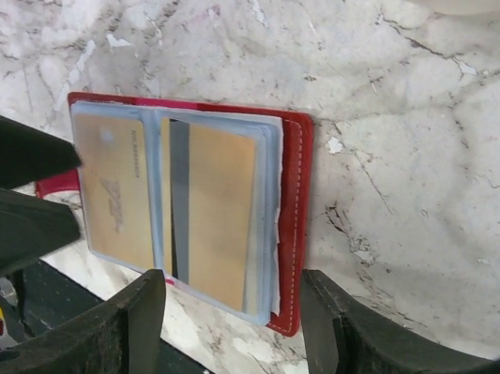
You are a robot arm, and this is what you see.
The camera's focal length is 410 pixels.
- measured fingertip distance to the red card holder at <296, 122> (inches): 2.5
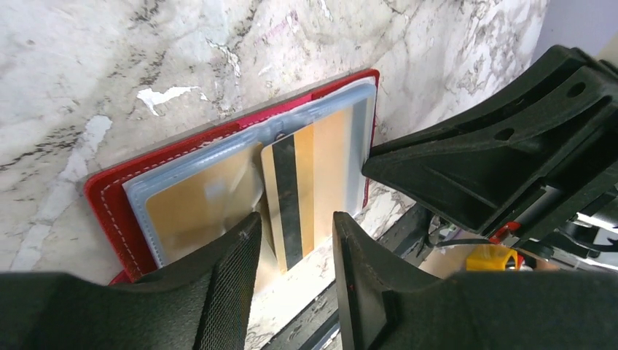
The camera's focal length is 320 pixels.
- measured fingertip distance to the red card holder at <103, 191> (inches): 3.1
